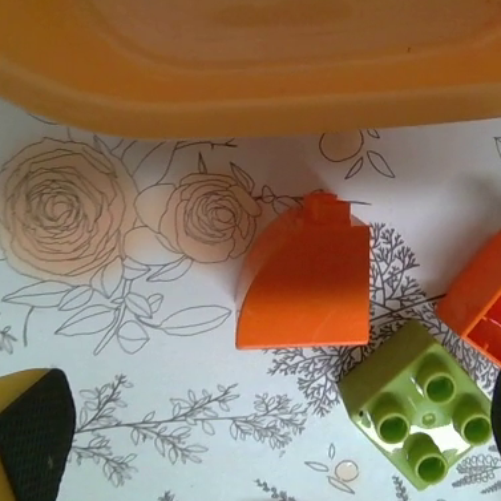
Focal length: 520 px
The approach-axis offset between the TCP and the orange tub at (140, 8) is 7cm.
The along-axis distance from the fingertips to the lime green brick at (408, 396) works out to 3cm.
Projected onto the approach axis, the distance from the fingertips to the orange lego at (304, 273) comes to 4cm.
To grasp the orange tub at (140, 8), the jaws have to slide left.
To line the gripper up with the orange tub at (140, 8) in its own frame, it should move 4cm left and 6cm up.
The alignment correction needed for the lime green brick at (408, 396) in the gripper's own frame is 3cm right and 4cm down.
